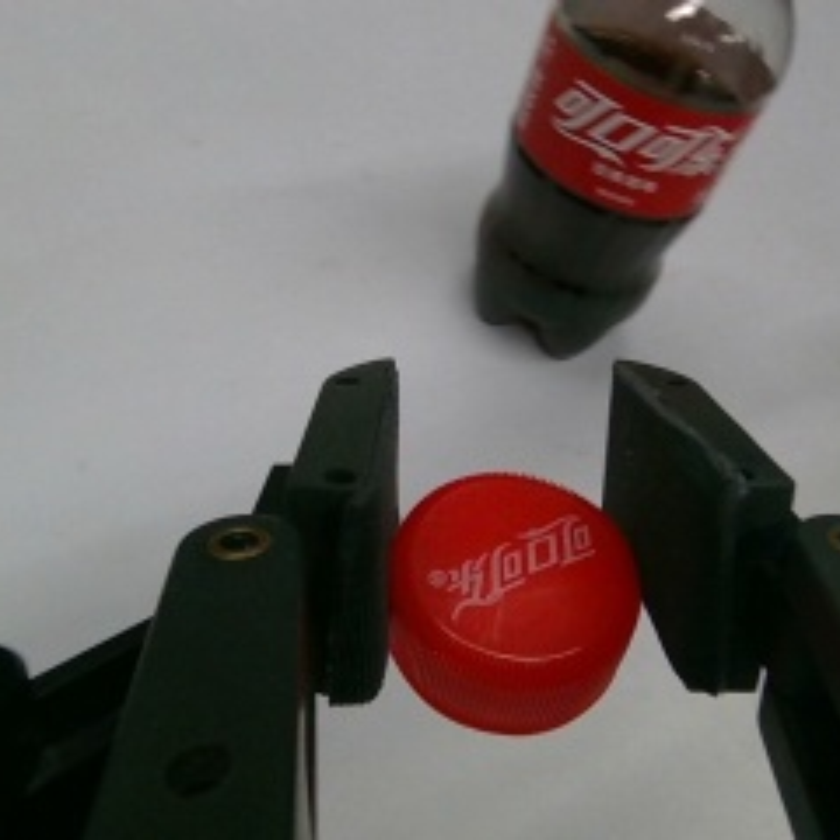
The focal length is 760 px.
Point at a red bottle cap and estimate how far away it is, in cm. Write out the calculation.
Location: (512, 603)
Endpoints: (514, 474), (514, 733)
Apparent span = 733 - 474 = 259 px
Real span: about 3.1 cm
Distance = focal length * real span / apparent span = 760 * 3.1 / 259 = 9.1 cm
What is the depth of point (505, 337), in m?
0.255
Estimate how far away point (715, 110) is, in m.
0.185
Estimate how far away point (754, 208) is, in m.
0.331
